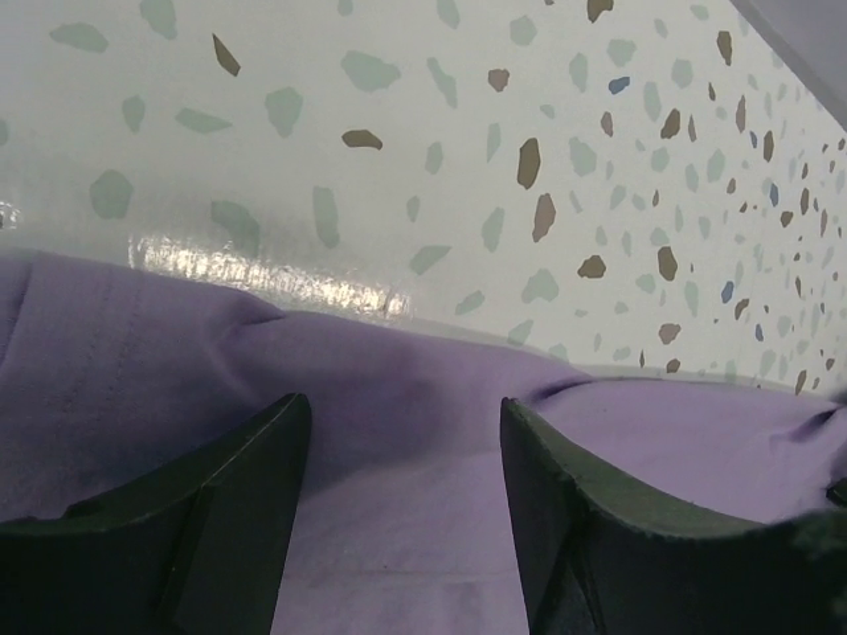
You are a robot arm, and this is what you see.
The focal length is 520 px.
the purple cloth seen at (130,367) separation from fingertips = 7.1 centimeters
